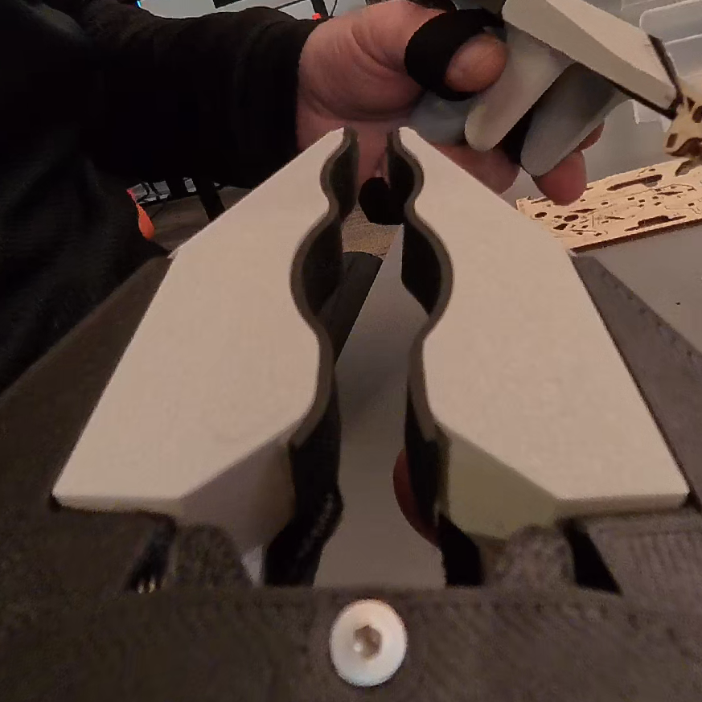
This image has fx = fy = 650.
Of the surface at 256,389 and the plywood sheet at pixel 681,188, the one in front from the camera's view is the surface at 256,389.
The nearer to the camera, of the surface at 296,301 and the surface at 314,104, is the surface at 296,301.
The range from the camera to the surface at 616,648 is 5.6 centimetres.
